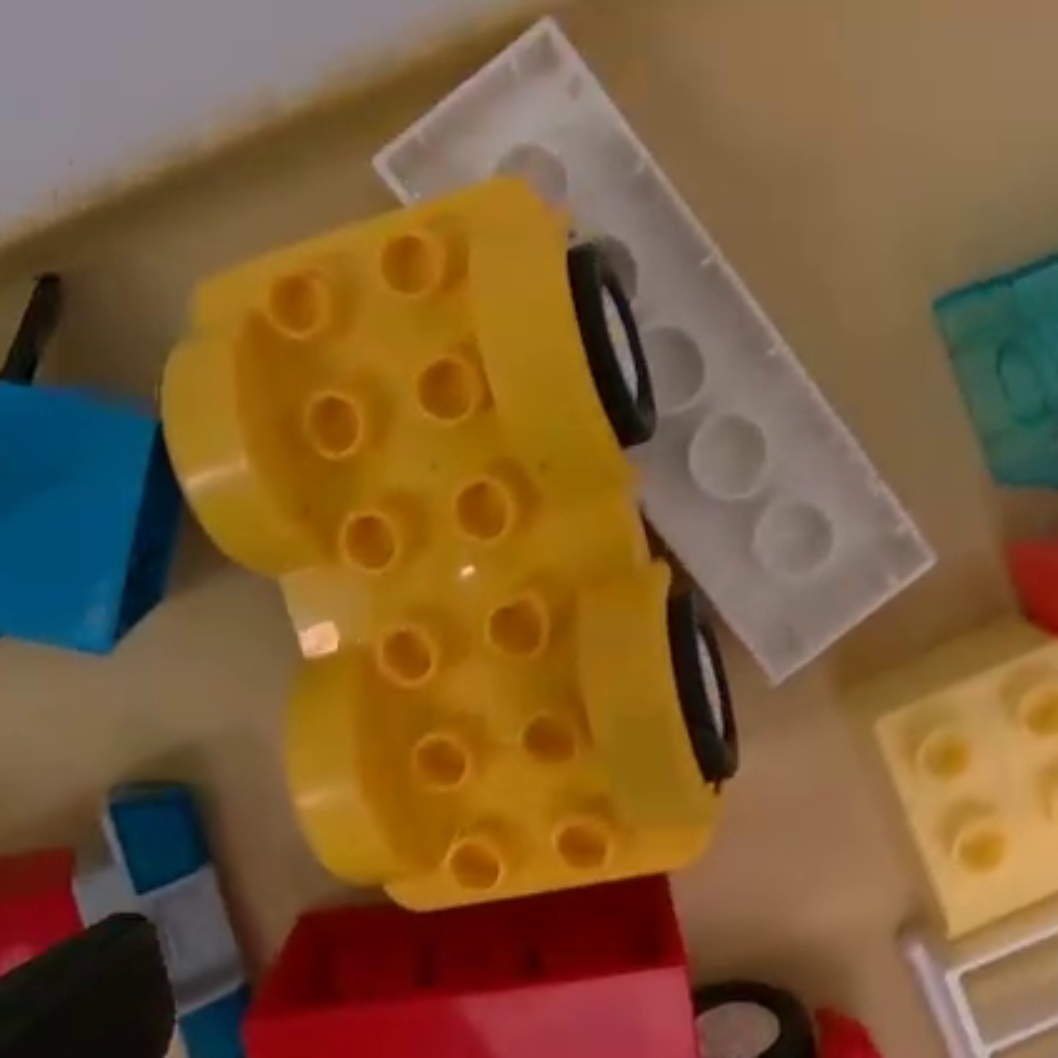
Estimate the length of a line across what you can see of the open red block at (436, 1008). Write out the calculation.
Real size ~ 6.5 cm
Edge pixels: (246, 1037), (686, 972)
Size in the image = sqrt((686 - 246)**2 + (1037 - 972)**2) = 445 px
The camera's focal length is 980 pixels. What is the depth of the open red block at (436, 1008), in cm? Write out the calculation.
Distance = focal length * real size / size in the image = 980 * 6.5 / 445 = 14.3 cm
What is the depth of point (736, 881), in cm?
17.5
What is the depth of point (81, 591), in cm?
13.0
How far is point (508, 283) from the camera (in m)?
0.116
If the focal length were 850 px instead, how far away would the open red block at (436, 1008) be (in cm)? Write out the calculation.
Distance = focal length * real size / size in the image = 850 * 6.5 / 445 = 12.4 cm
